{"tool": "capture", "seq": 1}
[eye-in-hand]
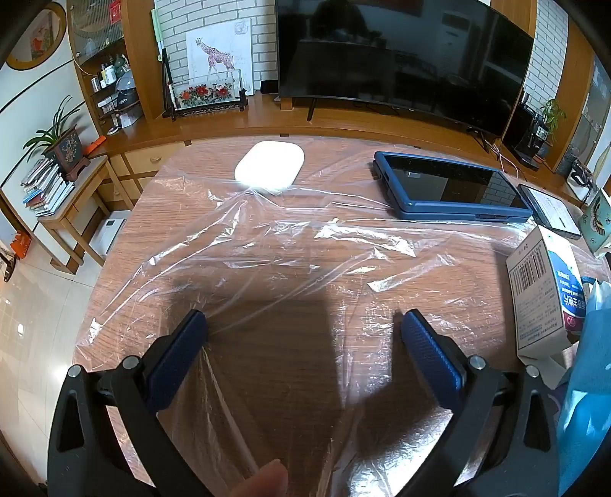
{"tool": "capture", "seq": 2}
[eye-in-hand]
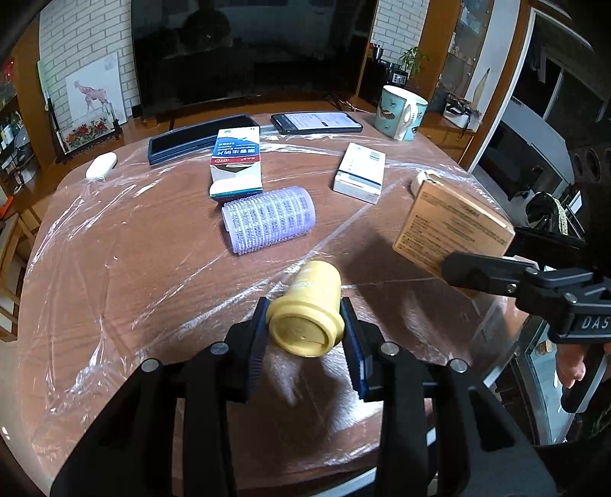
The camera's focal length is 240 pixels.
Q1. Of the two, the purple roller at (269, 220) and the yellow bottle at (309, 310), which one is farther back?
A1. purple roller

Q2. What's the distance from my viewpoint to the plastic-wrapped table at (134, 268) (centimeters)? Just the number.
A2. 16.6

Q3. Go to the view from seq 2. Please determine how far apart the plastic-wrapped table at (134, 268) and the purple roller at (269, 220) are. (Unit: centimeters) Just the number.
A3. 12.9

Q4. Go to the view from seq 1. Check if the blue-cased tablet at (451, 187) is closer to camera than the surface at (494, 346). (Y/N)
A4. N

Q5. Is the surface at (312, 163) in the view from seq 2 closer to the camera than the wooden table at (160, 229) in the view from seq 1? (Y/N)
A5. N

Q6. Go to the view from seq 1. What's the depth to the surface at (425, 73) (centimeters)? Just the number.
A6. 72.2

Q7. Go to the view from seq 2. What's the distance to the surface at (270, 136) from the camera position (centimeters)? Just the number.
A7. 30.2

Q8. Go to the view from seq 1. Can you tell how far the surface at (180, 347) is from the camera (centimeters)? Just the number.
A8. 7.9

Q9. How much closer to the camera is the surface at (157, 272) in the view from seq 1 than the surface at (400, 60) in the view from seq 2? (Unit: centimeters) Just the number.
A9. 115.2

